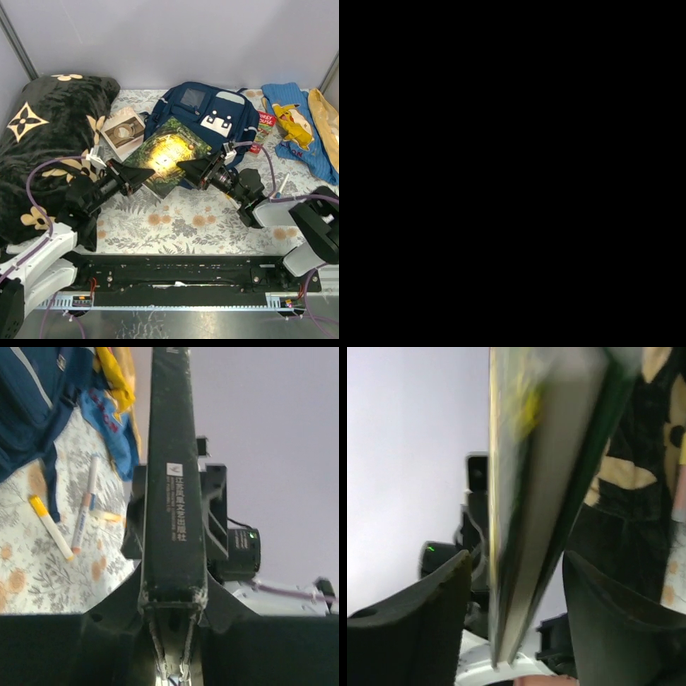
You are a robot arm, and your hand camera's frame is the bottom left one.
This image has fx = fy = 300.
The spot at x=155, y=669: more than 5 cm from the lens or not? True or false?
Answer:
true
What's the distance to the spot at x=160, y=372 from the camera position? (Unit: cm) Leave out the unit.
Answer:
11.4
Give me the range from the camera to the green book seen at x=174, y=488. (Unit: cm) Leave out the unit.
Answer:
8.1
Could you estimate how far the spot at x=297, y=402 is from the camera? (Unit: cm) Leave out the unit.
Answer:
76.8
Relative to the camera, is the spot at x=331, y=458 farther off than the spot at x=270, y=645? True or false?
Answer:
true
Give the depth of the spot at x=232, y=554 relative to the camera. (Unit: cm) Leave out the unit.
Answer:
35.5
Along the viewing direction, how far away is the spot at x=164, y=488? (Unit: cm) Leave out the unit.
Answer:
8.1
